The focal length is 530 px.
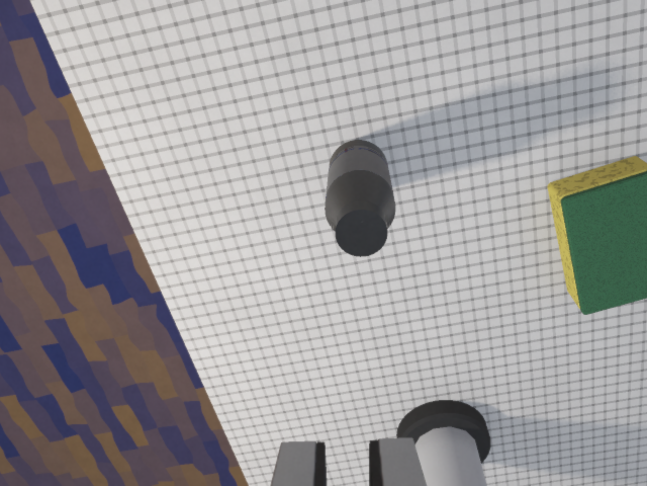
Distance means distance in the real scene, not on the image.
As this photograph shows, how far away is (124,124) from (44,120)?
111.5 cm

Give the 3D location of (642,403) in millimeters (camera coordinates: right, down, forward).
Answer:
(308, 155, 493)

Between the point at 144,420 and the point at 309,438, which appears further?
the point at 144,420

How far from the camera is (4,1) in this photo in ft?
4.016

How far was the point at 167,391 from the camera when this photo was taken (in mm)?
1736

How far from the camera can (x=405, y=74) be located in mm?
365

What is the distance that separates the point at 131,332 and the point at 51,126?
2.069ft

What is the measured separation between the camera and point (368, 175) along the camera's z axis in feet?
1.056

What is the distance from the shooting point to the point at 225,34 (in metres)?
0.360

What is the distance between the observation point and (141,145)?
1.306 feet

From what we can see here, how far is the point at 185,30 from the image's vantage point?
360 millimetres

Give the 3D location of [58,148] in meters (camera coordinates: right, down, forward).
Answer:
(-0.663, -0.237, 1.376)

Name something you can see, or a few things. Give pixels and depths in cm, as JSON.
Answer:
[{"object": "bottle", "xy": [359, 197], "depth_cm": 30.8}, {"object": "sponge", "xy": [612, 234], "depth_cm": 37.5}]

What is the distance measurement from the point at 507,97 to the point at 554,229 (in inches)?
4.56

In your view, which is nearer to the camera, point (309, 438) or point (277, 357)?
point (277, 357)

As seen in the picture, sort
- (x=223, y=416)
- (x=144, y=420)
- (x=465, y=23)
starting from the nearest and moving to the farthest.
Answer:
(x=465, y=23)
(x=223, y=416)
(x=144, y=420)

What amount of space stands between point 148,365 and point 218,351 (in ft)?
4.321

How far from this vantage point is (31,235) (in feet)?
4.903
